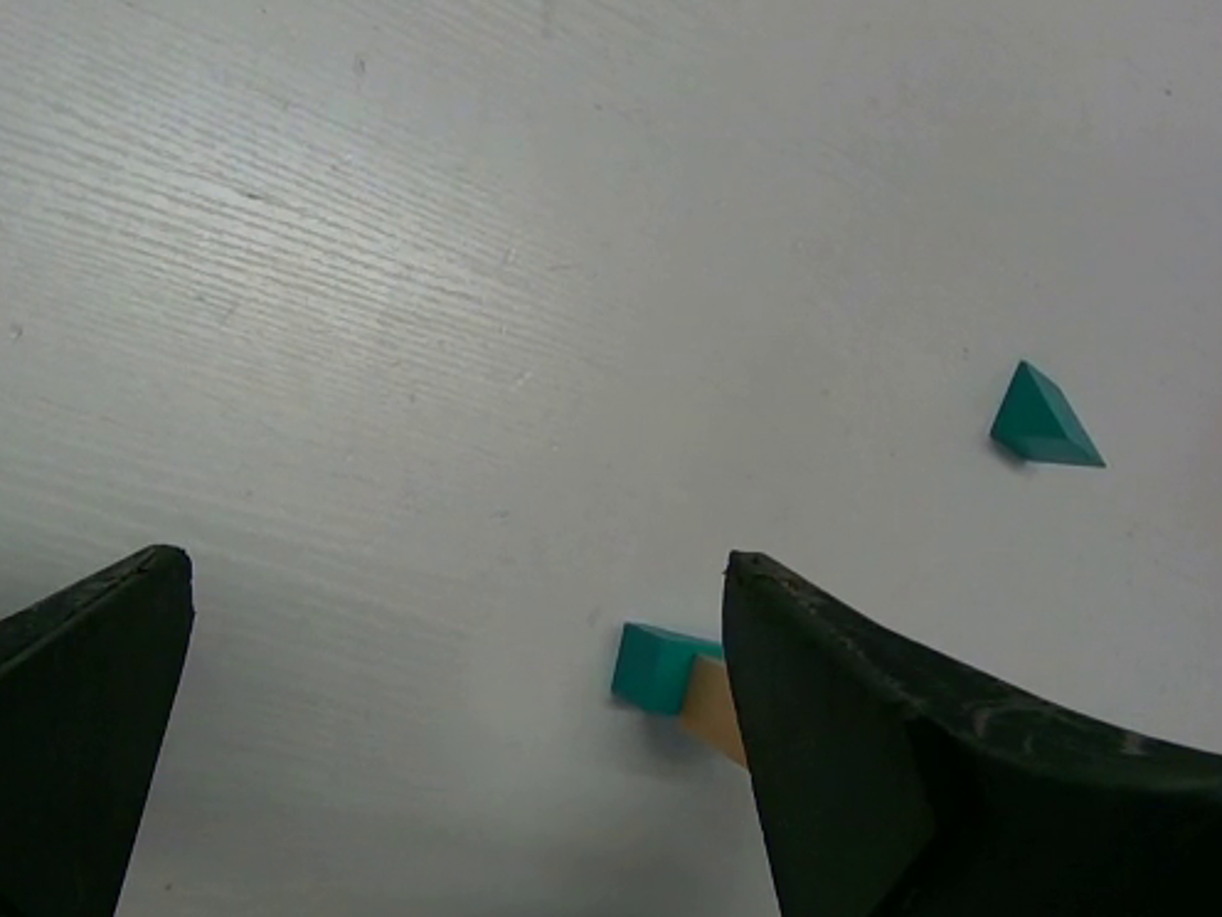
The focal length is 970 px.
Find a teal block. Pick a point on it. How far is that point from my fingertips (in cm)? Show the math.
Where the fingertips would meet: pixel (451, 571), depth: about 14.9 cm
Teal block: pixel (1038, 427), depth: about 37.1 cm
Forward = object depth - fingertip depth = 37.1 - 14.9 = 22.2 cm
Right of the fingertips: about 21.9 cm
Down from the fingertips: about -3.0 cm
Distance = sqrt(forward^2 + right^2 + down^2) = sqrt(22.2^2 + 21.9^2 + (-3.0)^2) = 31.3 cm
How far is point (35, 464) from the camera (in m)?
0.263
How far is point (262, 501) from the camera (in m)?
0.286
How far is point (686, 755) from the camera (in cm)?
34.6
